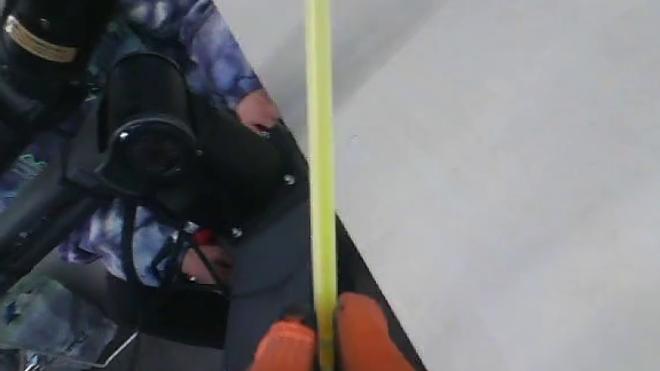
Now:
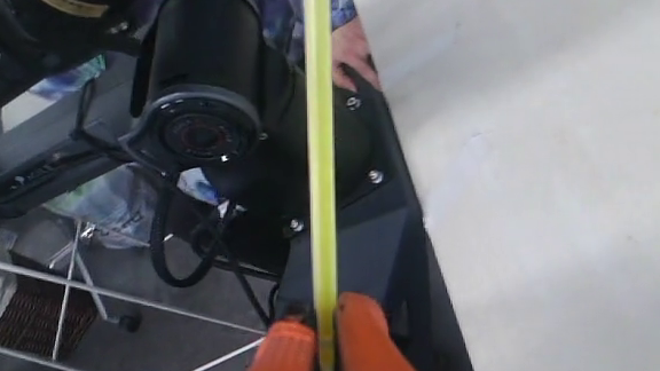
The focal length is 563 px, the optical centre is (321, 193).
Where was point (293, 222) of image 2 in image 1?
[234, 230]
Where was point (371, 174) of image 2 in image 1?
[285, 179]
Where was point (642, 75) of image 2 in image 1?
[448, 72]
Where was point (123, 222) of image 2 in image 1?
[67, 345]
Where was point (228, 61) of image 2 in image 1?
[166, 100]
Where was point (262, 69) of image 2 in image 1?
[191, 107]
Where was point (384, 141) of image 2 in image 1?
[291, 155]
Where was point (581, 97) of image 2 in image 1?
[415, 95]
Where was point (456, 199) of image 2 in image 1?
[348, 182]
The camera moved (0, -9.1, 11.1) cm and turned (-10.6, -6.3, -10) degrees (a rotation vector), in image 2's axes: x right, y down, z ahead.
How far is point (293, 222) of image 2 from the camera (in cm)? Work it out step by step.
In image 1: (234, 230)
Lens distortion: small
Corrected for the turn = (234, 230) rotated by (10.6, 6.3, 10) degrees = (300, 116)
Shift in y = 116 - 222 = -106 px
Pixels from centre = 116 - 193 = -77 px
Depth = (focal length × move down - pixels from centre × move ahead) / shift = (563 × (-9.1) - (-77) × 11.1) / (-106) = (-5123.3 - (-854.7)) / (-106) = -4268.6 / (-106) = 40.3 cm
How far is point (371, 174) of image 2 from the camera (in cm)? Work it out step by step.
In image 1: (285, 179)
Lens distortion: small
Corrected for the turn = (285, 179) rotated by (10.6, 6.3, 10) degrees = (359, 73)
Shift in y = 73 - 174 = -101 px
Pixels from centre = 73 - 193 = -120 px
Depth = (focal length × move down - pixels from centre × move ahead) / shift = (563 × (-9.1) - (-120) × 11.1) / (-101) = (-5123.3 - (-1332)) / (-101) = -3791.3 / (-101) = 37.5 cm
